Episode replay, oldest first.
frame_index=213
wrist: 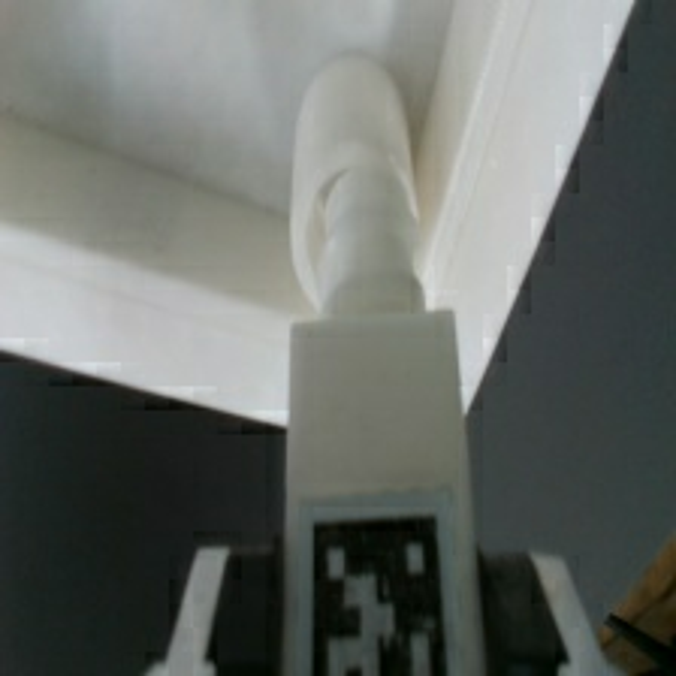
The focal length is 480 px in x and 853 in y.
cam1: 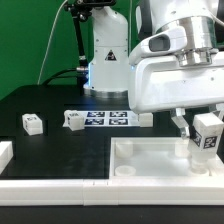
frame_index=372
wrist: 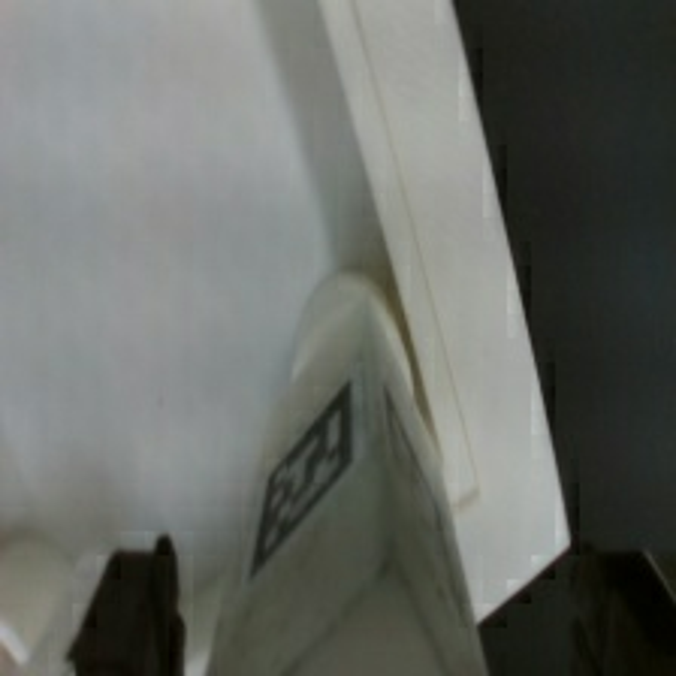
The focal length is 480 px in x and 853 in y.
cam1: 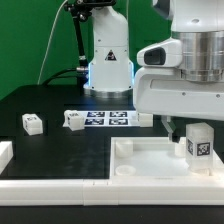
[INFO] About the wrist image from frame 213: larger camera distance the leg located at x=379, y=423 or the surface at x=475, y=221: surface at x=475, y=221
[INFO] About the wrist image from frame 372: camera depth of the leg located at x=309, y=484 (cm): 7.9
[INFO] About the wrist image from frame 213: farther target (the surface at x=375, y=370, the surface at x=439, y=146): surface at x=439, y=146
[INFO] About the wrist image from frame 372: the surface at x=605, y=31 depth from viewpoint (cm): 14.2
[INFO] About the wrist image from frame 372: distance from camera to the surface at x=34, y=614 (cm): 14.3
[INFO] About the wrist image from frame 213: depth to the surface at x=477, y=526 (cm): 22.3
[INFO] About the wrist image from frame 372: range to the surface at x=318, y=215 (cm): 14.6
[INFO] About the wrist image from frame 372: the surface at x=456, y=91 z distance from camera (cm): 11.6
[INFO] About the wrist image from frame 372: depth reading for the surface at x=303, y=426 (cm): 9.7
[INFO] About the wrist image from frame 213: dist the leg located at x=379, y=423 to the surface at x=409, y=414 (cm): 0.5
